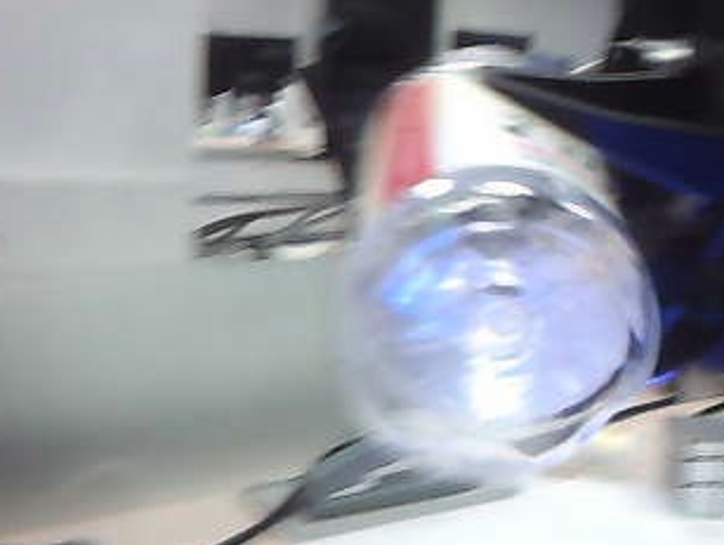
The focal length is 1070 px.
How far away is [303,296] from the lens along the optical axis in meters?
0.783

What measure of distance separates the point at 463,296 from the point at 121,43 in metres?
0.666

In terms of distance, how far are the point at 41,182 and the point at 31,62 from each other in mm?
86

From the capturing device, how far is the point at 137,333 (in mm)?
737

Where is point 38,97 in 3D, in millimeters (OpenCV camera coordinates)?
(-230, -126, 819)

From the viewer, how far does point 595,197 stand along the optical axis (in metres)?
0.232

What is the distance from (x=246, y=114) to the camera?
4.850 m

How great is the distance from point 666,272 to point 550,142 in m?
0.079

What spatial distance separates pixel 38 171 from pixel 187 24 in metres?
0.154

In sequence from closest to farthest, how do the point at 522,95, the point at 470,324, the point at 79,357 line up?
the point at 470,324
the point at 522,95
the point at 79,357

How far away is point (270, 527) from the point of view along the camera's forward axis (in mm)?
719

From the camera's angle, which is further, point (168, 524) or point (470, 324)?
point (168, 524)

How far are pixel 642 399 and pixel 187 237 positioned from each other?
0.454 m

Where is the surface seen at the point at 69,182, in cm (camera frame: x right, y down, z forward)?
(-21.3, -6.6, 83.3)

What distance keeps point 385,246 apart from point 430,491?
0.569 metres

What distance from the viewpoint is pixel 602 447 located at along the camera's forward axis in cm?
85.2

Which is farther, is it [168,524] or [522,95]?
[168,524]

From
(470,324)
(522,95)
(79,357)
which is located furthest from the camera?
(79,357)

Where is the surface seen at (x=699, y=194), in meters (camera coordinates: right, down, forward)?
(0.099, -0.023, 0.306)

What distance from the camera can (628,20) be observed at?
3.715 feet

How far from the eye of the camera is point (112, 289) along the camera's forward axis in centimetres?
72.3

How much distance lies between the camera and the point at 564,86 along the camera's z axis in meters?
0.310
